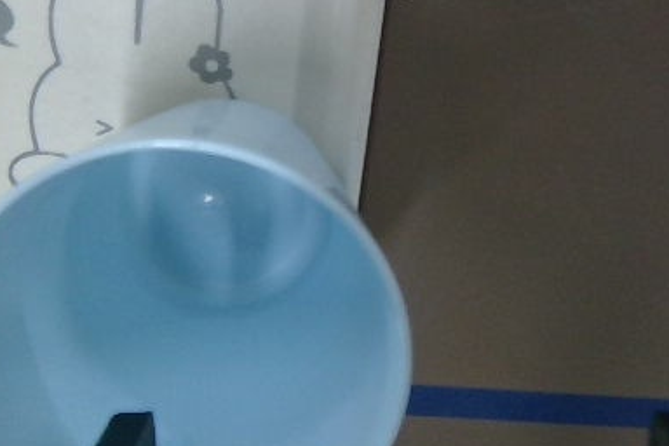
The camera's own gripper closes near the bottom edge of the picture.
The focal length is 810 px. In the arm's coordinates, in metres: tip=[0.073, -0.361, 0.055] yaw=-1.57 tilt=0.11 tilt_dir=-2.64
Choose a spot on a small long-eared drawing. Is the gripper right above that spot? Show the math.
Small long-eared drawing: pixel (124, 65)
Spot straight below the gripper: (381, 299)
Gap right in the picture ≈ -0.064 m
Gap up in the picture ≈ 0.067 m
Picture right, in the arm's axes = (cos(yaw), sin(yaw)) = (cos(-1.57), sin(-1.57)) = (0.001, -1.000)
Picture up, in the arm's axes = (-sin(yaw), cos(yaw)) = (1.000, 0.001)
Move = gap right × picture right + gap up × picture up = -0.064 × (0.001, -1.000) + 0.067 × (1.000, 0.001) = (0.067, 0.064) m
Goal = tip + move = (0.073, -0.361) + (0.067, 0.064) = (0.140, -0.297) m
Distance to move = √(0.067² + 0.064²) = 0.093 m
Lined up (within 0.02 m)? 0.093 ≥ 0.02, so no
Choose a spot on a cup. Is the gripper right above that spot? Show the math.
Cup: pixel (190, 274)
Spot straight below the gripper: (381, 299)
Gap right in the picture ≈ -0.051 m
Gap up in the picture ≈ 0.012 m
Picture right, in the arm's axes = (cos(yaw), sin(yaw)) = (cos(-1.57), sin(-1.57)) = (0.001, -1.000)
Picture up, in the arm's axes = (-sin(yaw), cos(yaw)) = (1.000, 0.001)
Move = gap right × picture right + gap up × picture up = -0.051 × (0.001, -1.000) + 0.012 × (1.000, 0.001) = (0.012, 0.051) m
Goal = tip + move = (0.073, -0.361) + (0.012, 0.051) = (0.085, -0.310) m
Distance to move = √(0.012² + 0.051²) = 0.052 m
Lined up (within 0.02 m)? 0.052 ≥ 0.02, so no
